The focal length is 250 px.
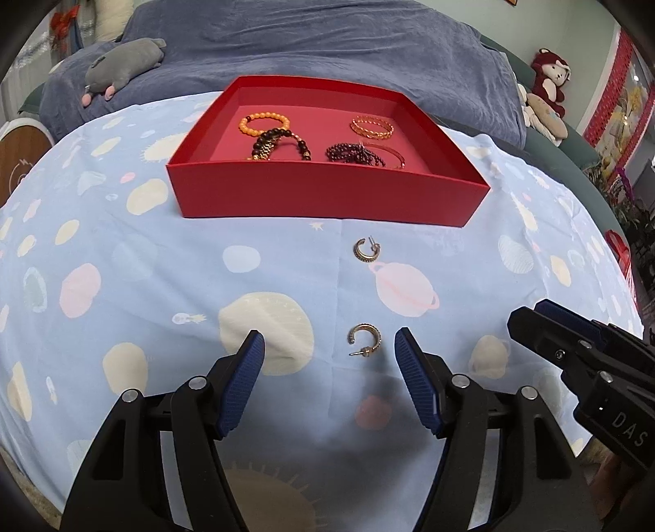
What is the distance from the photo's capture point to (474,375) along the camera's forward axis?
0.128m

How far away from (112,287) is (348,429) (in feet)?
0.558

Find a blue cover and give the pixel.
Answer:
[327, 44]

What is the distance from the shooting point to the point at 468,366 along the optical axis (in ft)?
0.433

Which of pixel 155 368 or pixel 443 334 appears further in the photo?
pixel 443 334

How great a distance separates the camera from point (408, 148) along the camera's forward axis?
0.280m

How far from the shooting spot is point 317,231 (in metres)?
0.175

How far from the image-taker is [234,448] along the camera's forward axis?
91mm

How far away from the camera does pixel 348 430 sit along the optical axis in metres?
0.105

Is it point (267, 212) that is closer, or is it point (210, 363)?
point (210, 363)

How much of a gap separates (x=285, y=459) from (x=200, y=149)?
231 mm

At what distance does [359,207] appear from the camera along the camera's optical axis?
177mm

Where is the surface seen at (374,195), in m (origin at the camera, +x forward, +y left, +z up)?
(0.168, -0.032, 0.049)

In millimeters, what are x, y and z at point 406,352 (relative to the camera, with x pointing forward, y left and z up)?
(102, -34, -38)

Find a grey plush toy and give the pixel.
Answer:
(122,61)

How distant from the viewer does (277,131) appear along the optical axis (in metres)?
0.217

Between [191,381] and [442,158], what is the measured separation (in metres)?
0.276

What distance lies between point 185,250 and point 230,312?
5.8cm

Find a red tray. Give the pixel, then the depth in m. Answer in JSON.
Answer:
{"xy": [327, 201], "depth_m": 0.170}

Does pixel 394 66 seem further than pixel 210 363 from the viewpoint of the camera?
Yes
